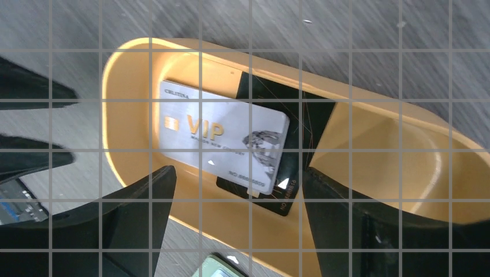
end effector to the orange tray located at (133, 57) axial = 4 centimetres
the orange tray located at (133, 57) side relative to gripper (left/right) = left
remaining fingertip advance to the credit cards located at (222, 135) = 2 centimetres
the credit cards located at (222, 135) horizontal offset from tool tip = left: 1 centimetre
